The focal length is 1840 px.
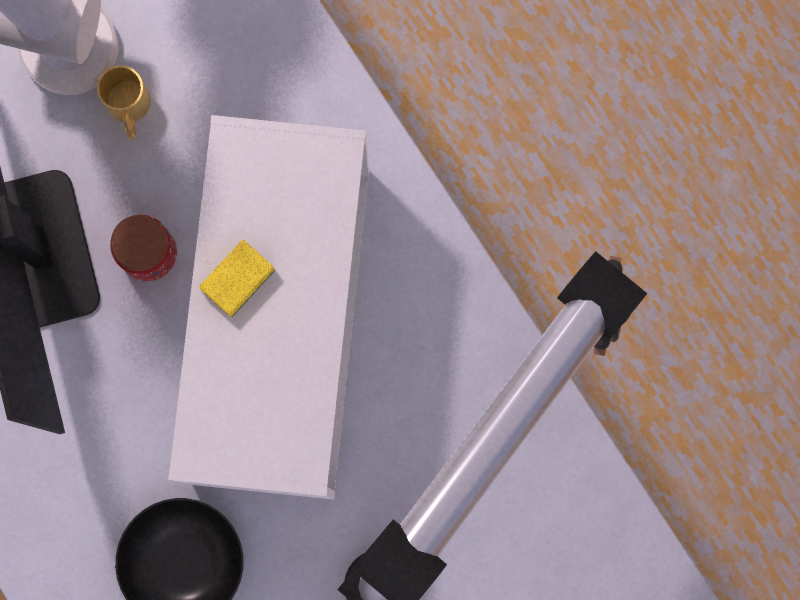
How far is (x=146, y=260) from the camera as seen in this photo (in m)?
2.581

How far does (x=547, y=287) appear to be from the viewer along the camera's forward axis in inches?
135.55

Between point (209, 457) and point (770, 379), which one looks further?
point (770, 379)

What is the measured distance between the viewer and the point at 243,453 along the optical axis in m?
2.376

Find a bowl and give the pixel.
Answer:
(179, 553)

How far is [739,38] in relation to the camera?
11.487ft

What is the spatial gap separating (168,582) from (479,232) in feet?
3.603

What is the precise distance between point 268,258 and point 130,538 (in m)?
0.485

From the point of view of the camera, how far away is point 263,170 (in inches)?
95.34

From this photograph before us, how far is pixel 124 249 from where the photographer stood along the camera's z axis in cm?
258.3

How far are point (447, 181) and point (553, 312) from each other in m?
0.317

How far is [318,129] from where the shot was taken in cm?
242.8

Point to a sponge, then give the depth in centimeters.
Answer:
(237, 278), 237.6 centimeters

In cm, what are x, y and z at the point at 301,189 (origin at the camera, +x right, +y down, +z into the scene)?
(-12.9, -14.5, 241.8)

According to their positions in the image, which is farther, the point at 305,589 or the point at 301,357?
the point at 305,589

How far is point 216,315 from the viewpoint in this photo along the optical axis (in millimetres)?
2398

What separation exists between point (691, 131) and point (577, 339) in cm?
133.1

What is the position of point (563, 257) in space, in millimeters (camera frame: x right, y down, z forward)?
(306, -80, 3450)
